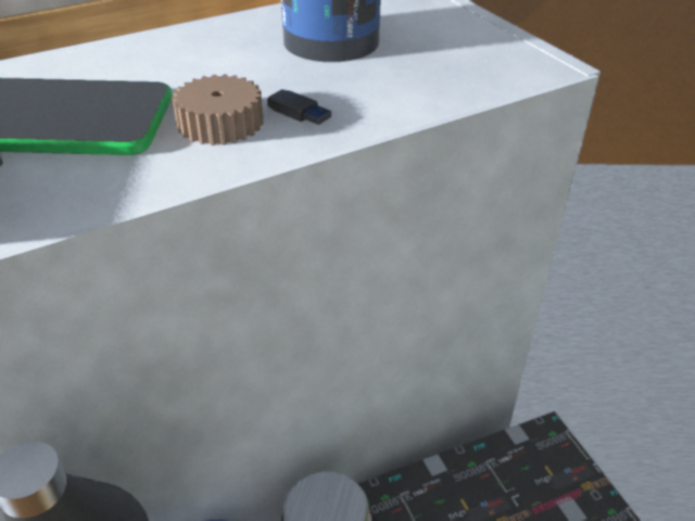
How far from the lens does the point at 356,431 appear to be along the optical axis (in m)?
0.570

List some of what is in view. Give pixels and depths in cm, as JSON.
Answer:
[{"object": "USB stick", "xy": [298, 106], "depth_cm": 41.8}, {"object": "gear", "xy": [218, 109], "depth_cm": 39.4}]

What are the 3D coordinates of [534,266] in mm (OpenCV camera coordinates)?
(146, 5, 565)

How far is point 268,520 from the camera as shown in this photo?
1.902 ft

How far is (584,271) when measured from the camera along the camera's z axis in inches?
35.54

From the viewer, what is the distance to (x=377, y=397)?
0.557 metres

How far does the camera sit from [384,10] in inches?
21.68

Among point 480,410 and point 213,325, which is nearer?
point 213,325

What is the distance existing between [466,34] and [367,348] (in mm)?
236

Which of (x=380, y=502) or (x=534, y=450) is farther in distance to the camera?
(x=534, y=450)

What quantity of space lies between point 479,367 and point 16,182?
39.3cm

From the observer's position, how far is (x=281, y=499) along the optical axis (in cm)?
57.2

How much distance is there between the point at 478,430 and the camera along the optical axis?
68.2 centimetres

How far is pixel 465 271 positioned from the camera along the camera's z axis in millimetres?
520

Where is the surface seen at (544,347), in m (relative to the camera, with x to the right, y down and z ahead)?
(0.220, 0.097, 0.805)

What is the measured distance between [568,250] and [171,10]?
56.4 centimetres

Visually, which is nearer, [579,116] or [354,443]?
[579,116]

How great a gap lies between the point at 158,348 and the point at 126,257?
0.229 feet
